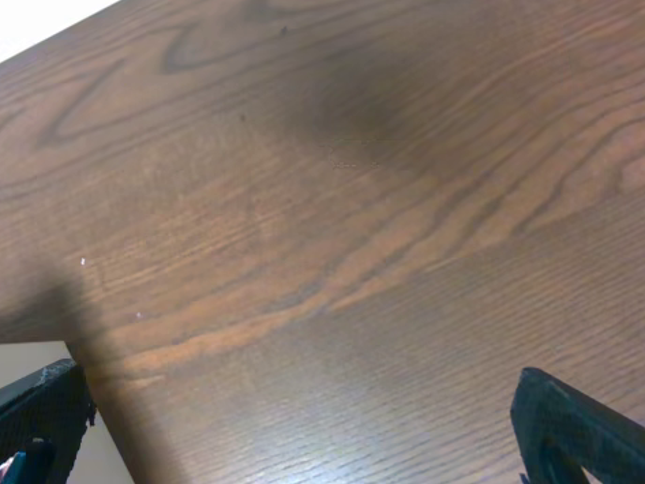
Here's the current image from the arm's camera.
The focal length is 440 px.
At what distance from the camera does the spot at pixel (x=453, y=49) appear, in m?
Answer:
0.355 m from the camera.
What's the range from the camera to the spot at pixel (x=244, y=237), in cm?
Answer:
Roughly 35.1 cm from the viewpoint.
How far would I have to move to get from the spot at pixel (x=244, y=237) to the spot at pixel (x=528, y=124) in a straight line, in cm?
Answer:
The distance is about 23.1 cm.
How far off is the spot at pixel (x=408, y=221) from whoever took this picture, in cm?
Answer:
33.6 cm, roughly.
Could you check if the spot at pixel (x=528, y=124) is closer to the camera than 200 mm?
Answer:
nope
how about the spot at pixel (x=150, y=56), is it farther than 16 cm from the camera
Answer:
yep
